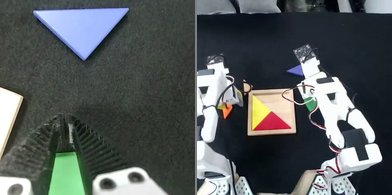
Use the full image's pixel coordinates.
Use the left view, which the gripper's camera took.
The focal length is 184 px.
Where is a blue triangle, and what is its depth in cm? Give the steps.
Position in the image: (82, 29)
Edge pixels: (81, 9), (82, 59)
Apparent size = √((82 − 81)² + (59 − 9)²) = 50 px
Physical size ≈ 3.5 cm
Distance from the camera = focal length × physical size / apparent size = 184 × 3.5 / 50 = 12.9 cm
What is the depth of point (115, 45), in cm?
14.1
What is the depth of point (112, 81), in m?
0.14
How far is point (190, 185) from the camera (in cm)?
15.2
